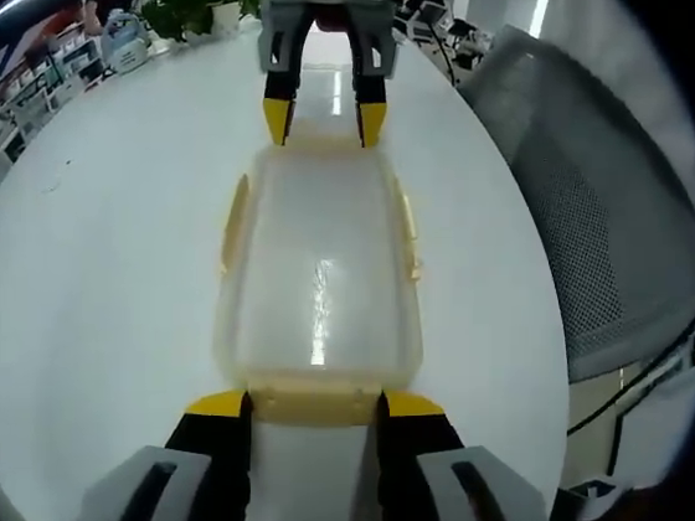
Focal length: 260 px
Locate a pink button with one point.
no pink button in this image
How much more remote from the camera is the spot at x=267, y=133 than the container near x=315, y=273? (in mm) Leave out the unit.
75
Is the gap between the camera and the spot at x=180, y=248 smaller than 61 mm? Reply YES or NO.
NO
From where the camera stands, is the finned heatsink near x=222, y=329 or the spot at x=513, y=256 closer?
no finned heatsink in this image
distance from camera to the spot at x=405, y=209? (in mm) Leave out the unit.
175
